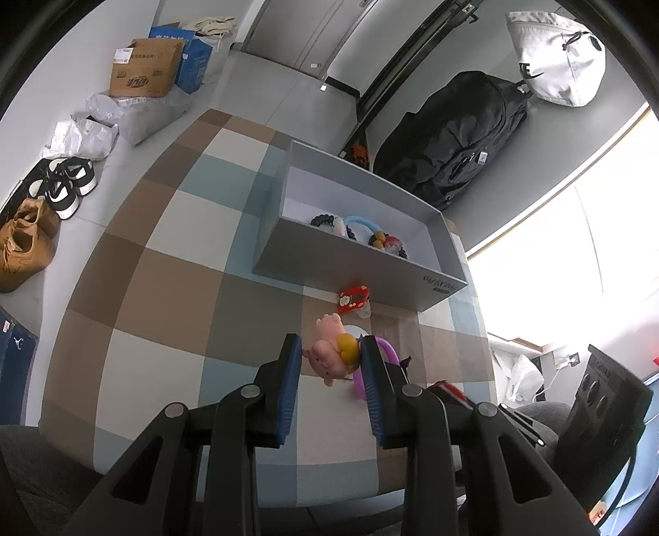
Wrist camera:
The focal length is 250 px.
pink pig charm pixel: x=328, y=357
